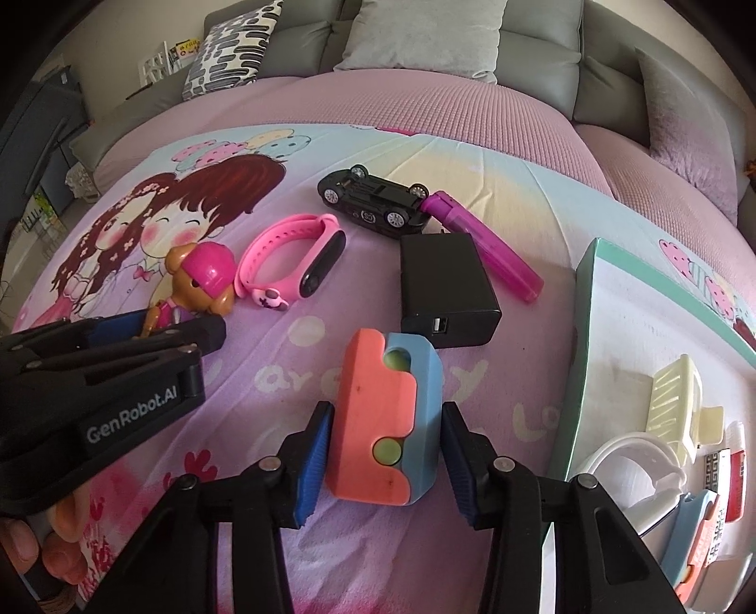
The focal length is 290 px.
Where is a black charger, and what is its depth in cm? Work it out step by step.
Pixel: (450, 303)
Opposite edges: (401, 291), (493, 290)
Size in the image = sqrt((493 - 401)^2 + (291 - 290)^2) = 92 px
Physical size ≈ 3.9 cm
Depth = focal length * physical size / size in the image = 290 * 3.9 / 92 = 12.3 cm
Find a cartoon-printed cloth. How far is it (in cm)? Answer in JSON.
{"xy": [221, 186], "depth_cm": 20.6}
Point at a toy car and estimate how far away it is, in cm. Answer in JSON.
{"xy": [387, 208], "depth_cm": 15.3}
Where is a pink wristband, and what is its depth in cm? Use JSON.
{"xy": [277, 295], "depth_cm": 13.6}
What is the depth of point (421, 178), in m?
0.199
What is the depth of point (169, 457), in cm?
10.5
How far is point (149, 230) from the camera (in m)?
0.187
